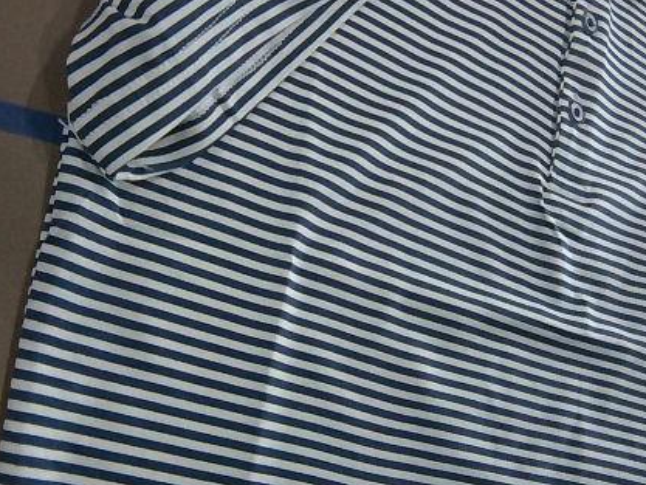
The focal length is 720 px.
- camera depth of the spot at pixel (425, 299): 304 millimetres
- line length the spot at pixel (89, 51) to the spot at pixel (5, 106): 34 millimetres
- depth order the spot at pixel (628, 50) vs the spot at pixel (467, 338) - farther: the spot at pixel (628, 50)
- 3D distance between the spot at pixel (623, 14) and the spot at pixel (243, 394): 298 millimetres
- the spot at pixel (89, 51) range from camera: 255 millimetres
- farther from lens, the spot at pixel (623, 14) or the spot at pixel (5, 106): the spot at pixel (623, 14)
- the spot at pixel (243, 394) distance from lens: 264 millimetres
